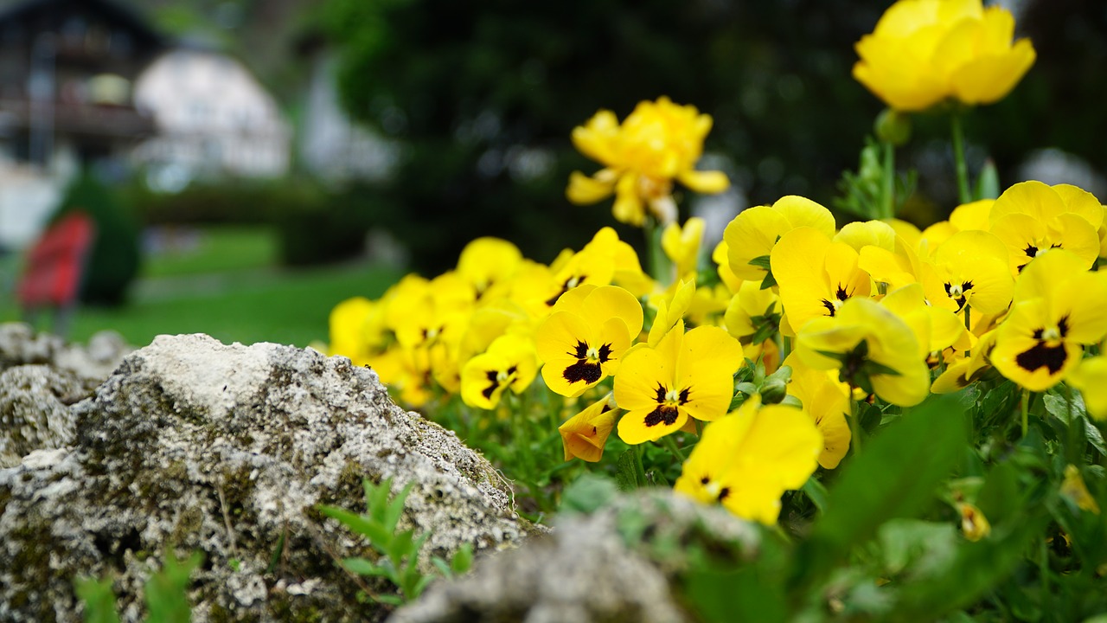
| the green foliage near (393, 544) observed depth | 46 cm. |
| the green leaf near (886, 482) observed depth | 45 cm. |
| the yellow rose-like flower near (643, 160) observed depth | 60 cm. |
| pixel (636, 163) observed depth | 60 cm. |
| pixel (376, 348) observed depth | 56 cm. |
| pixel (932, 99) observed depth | 57 cm. |
